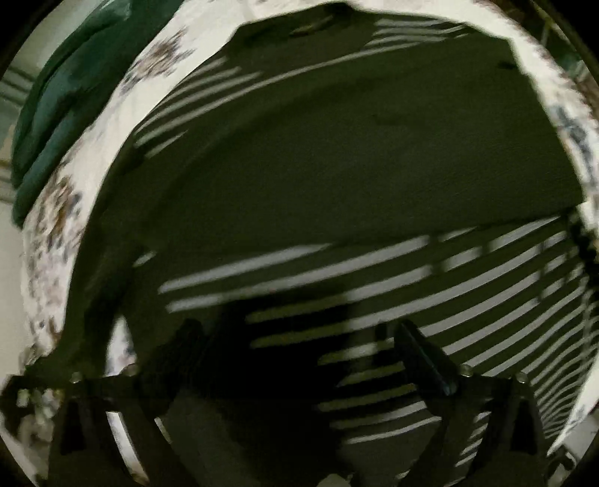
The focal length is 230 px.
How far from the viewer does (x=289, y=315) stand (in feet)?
0.544

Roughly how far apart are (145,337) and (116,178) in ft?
0.636

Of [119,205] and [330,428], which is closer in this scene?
[330,428]

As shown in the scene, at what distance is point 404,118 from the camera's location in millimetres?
149

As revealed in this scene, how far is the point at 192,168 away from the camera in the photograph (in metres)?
0.191

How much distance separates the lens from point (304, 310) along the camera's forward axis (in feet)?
0.538

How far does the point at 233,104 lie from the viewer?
19.1cm

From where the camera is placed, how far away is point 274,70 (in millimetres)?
185

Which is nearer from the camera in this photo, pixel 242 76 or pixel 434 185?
pixel 434 185

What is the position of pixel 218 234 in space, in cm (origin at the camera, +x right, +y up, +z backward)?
(-6.4, 1.6, -17.9)

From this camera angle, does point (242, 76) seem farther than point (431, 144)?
Yes

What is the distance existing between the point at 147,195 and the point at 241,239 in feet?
0.420

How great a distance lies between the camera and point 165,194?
0.195 metres

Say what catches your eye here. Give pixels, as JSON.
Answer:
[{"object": "floral bedspread", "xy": [57, 232]}]

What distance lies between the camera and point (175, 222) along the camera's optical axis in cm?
19.0

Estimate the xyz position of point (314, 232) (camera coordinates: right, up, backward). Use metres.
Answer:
(0.012, 0.015, -0.161)

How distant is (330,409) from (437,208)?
0.172 meters

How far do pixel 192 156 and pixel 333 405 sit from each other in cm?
25.2
